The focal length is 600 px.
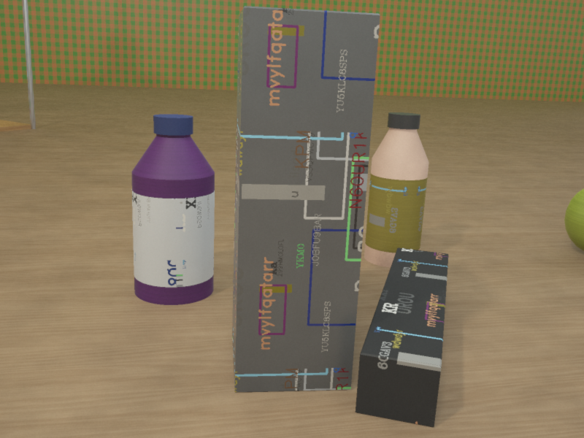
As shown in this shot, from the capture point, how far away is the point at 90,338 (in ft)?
1.333

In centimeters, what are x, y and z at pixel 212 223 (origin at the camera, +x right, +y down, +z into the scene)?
(-6.3, 0.4, 47.7)

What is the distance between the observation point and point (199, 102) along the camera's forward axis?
251.3cm

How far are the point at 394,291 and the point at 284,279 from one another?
0.112 m

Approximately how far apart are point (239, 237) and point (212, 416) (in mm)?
98

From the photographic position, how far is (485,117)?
2.439m

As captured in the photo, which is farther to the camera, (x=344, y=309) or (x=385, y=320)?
(x=385, y=320)

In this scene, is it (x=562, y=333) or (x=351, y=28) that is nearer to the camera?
(x=351, y=28)

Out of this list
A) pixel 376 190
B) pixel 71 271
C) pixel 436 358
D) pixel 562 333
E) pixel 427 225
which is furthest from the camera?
pixel 427 225

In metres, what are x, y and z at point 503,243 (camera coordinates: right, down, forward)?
(0.238, 0.028, 0.673)

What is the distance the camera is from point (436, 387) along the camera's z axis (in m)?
0.317

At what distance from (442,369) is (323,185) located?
155 millimetres

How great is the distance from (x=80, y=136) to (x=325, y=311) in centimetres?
116.6

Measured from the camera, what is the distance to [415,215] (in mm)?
567

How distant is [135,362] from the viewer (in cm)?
37.7

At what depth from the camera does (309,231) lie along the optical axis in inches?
12.89

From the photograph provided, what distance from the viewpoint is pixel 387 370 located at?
0.322 metres
